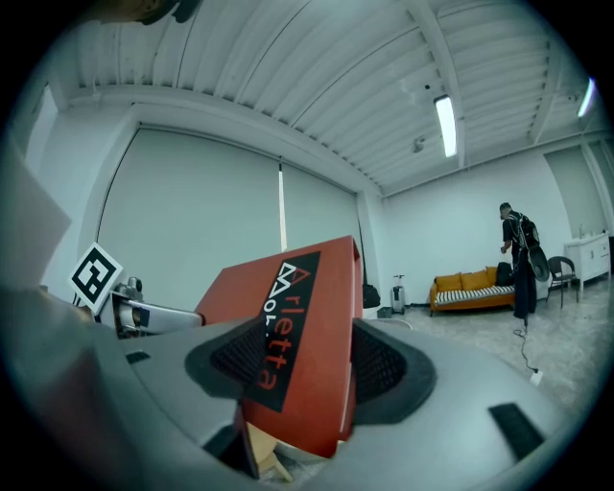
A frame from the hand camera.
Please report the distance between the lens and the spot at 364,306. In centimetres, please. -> 216.7 centimetres
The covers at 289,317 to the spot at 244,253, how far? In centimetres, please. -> 128.7 centimetres
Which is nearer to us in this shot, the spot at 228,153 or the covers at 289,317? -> the covers at 289,317
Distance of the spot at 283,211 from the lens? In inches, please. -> 63.2 inches
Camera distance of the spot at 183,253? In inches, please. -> 36.4 inches
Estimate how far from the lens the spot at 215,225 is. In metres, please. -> 1.121 metres
